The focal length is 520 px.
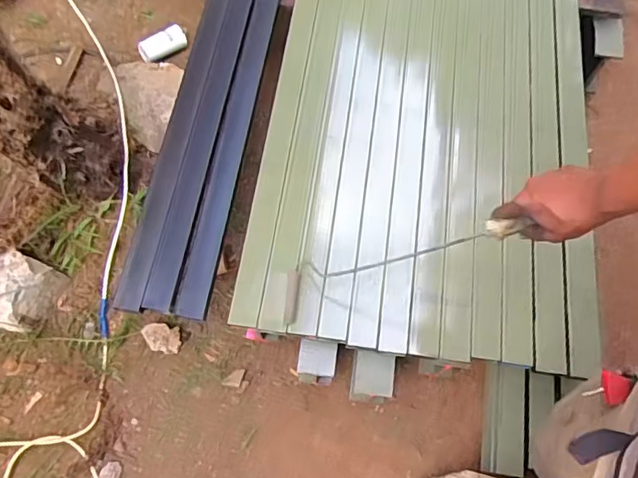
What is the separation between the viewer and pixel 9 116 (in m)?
1.017

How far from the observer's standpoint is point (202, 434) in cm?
121.3

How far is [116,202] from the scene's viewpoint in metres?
1.359

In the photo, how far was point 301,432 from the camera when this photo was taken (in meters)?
1.189

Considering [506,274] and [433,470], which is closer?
[506,274]

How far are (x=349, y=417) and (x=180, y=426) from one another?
395mm

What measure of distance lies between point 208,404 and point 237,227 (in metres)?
0.453

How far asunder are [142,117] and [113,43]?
406mm

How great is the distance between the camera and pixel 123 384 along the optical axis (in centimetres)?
125.7

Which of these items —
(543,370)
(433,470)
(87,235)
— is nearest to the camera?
(543,370)

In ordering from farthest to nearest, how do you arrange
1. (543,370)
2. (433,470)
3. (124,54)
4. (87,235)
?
1. (124,54)
2. (87,235)
3. (433,470)
4. (543,370)

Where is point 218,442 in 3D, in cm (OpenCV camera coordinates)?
(-23.0, 46.8, 120.2)

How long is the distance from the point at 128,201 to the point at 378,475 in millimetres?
911

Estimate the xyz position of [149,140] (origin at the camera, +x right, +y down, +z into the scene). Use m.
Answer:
(-0.448, -0.261, 1.384)

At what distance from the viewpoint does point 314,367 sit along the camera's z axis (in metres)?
1.046

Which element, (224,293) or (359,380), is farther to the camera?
(224,293)

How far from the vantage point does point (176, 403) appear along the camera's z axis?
123.8cm

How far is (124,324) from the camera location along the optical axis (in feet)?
4.279

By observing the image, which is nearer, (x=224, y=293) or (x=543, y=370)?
(x=543, y=370)

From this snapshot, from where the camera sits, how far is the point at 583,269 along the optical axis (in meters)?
0.988

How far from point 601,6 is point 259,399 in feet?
4.453

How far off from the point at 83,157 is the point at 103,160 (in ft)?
0.166

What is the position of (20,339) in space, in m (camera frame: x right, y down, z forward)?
(-0.720, 0.244, 1.264)
